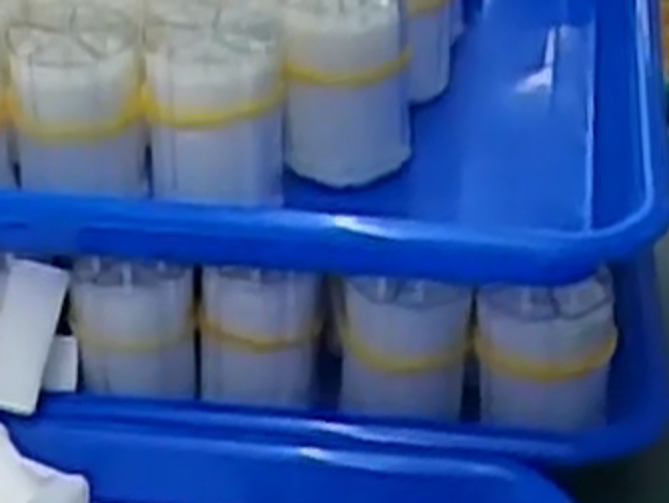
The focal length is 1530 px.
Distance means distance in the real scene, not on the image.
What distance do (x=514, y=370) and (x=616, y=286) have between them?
0.124 ft

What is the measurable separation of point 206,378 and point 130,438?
4.7 centimetres

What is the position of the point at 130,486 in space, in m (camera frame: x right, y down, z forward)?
(-0.060, 0.069, 0.446)

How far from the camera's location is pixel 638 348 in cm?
46.7

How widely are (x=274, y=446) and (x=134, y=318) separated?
0.197 ft

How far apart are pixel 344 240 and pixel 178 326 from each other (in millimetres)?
71

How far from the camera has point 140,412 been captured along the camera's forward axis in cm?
46.2

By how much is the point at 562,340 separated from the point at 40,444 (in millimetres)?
156

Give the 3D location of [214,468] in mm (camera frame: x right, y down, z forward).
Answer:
(-35, 64, 450)

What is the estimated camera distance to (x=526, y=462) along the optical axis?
450mm

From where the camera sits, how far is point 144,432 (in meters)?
0.457

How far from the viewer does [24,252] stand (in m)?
0.456

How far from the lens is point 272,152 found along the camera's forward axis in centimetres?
49.6

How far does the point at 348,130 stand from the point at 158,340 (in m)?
0.088

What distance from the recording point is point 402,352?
46.2cm

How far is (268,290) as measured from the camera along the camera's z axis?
0.472m

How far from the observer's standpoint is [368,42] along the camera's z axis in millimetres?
462

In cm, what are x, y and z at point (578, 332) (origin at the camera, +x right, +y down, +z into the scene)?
(7.0, 2.4, 45.2)
